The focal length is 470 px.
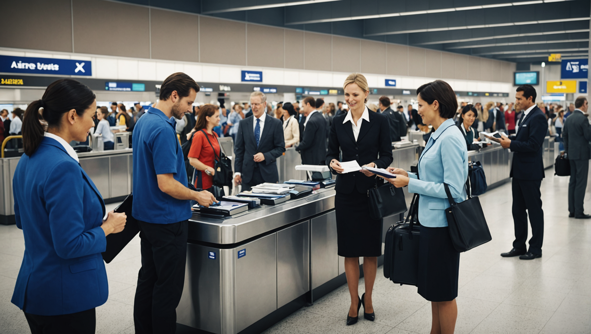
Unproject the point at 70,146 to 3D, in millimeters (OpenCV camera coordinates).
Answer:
(-911, -81, 1896)

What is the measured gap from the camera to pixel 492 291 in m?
4.16

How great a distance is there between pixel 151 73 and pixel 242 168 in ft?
32.1

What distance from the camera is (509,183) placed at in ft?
36.7

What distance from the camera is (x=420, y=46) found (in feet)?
75.3

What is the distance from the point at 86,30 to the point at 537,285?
11804 millimetres

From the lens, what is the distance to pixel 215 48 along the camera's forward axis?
15.0 metres

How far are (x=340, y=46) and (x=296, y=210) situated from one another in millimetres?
16429

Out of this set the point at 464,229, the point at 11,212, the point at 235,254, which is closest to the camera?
the point at 464,229

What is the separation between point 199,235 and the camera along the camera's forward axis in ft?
9.95

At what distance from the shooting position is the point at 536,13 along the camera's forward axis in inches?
590

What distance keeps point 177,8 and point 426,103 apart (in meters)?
12.7

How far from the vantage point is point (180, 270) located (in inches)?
109

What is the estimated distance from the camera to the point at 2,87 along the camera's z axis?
10820mm

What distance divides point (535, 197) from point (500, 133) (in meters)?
0.78

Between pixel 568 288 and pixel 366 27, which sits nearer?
pixel 568 288

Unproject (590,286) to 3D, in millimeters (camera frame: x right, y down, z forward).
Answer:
(2669, 1085, 4242)

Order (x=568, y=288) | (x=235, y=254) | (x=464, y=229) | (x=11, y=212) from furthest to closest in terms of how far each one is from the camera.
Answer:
(x=11, y=212) > (x=568, y=288) > (x=235, y=254) > (x=464, y=229)

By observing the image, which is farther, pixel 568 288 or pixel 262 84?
pixel 262 84

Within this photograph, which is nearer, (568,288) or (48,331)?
(48,331)

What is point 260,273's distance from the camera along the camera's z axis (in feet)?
10.6

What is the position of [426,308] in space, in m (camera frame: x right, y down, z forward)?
(1.07, 1.15, 3.82)

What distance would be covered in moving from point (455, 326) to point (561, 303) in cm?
107
